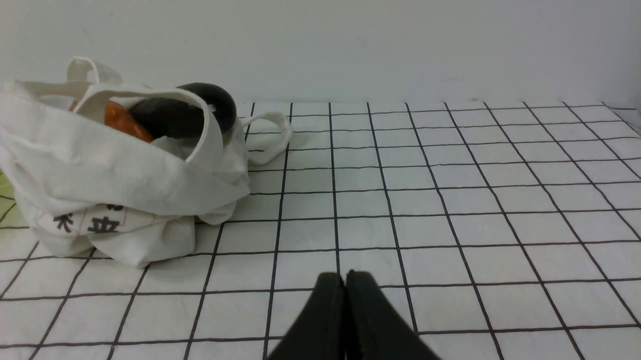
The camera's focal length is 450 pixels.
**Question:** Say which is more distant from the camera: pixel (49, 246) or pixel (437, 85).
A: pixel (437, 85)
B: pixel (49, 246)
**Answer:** A: pixel (437, 85)

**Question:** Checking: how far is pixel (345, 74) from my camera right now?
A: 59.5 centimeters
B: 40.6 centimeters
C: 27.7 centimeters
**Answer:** A: 59.5 centimeters

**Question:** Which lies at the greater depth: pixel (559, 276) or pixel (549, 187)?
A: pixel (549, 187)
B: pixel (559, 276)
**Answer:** A: pixel (549, 187)

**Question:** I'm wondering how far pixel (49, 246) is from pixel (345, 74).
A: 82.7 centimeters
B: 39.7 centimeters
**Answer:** B: 39.7 centimeters

